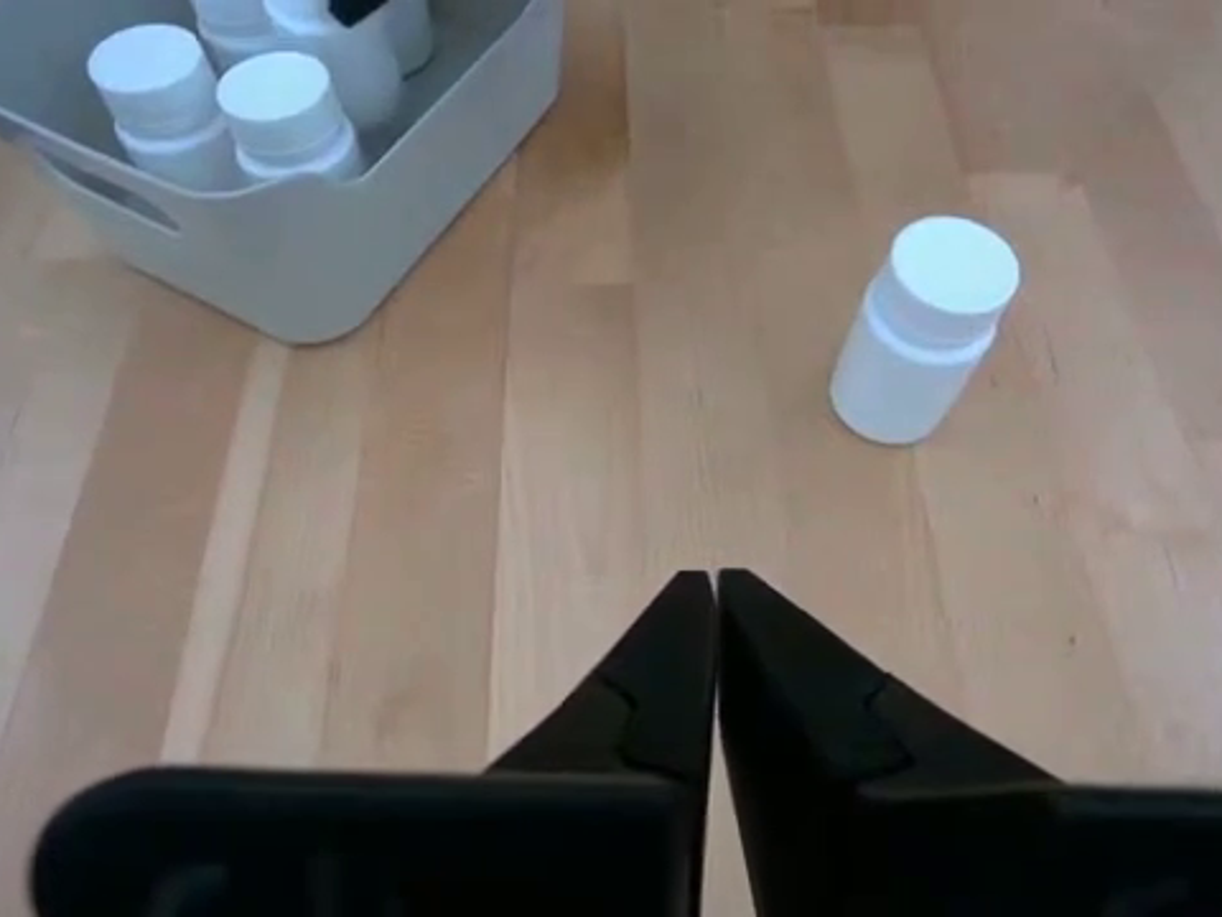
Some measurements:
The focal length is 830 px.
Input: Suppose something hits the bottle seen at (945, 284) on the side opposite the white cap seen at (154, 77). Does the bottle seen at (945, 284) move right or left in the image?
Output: left
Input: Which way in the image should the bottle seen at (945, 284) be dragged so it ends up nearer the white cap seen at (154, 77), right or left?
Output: left
